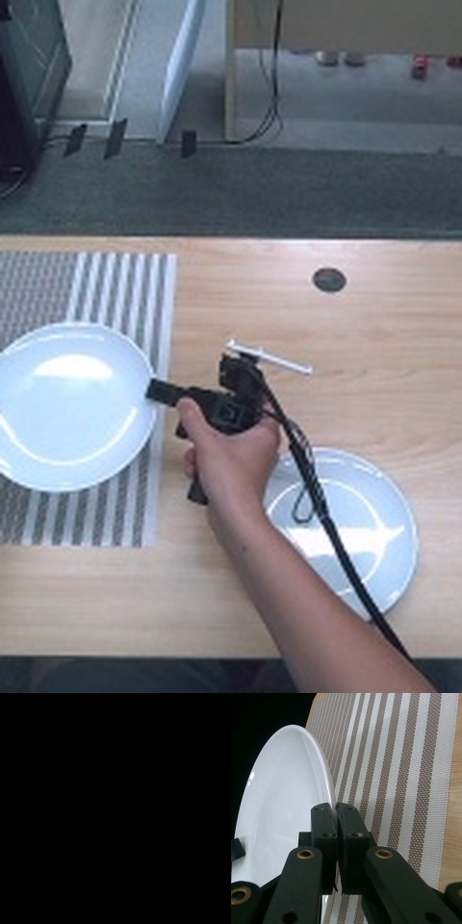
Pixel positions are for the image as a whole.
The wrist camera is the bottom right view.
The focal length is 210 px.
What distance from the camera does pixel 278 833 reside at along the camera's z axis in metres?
0.200

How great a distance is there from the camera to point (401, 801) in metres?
0.201

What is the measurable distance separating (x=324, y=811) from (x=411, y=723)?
6.75 inches

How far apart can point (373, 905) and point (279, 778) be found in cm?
17.0

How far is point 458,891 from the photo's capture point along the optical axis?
59mm

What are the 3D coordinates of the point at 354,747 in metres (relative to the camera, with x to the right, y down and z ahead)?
(0.010, -0.083, 0.287)

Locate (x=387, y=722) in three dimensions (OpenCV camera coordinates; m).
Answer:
(0.046, -0.100, 0.251)

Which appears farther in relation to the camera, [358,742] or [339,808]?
[358,742]

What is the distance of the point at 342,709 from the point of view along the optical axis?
34.9 centimetres

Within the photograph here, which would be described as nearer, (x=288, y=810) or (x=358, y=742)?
(x=288, y=810)

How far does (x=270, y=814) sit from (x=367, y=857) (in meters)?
0.170

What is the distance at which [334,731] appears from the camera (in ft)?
1.135

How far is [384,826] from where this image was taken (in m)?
0.207

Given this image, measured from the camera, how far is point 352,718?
314 millimetres

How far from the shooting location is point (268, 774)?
0.721 feet

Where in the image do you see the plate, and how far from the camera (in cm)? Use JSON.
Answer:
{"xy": [280, 803], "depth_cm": 20.6}

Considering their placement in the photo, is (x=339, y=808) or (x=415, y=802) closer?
(x=339, y=808)

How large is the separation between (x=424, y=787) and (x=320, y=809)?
121 mm
